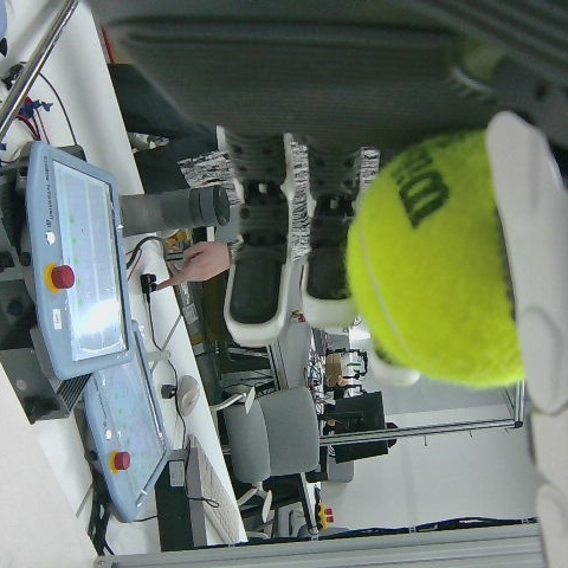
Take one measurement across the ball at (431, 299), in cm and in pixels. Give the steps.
Real size ≈ 4.6 cm
Endpoints: (407, 149), (445, 380)
Size in pixels = √((445 − 407)² + (380 − 149)²) = 234 px
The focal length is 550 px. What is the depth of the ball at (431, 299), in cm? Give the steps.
Depth = focal length × real size ÷ size in pixels = 550 × 4.6 ÷ 234 = 10.8 cm
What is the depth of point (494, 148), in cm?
7.9
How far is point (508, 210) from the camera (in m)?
0.079
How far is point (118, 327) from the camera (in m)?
0.851
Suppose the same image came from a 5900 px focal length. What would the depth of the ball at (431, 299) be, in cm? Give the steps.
Depth = focal length × real size ÷ size in pixels = 5900 × 4.6 ÷ 234 = 116.0 cm
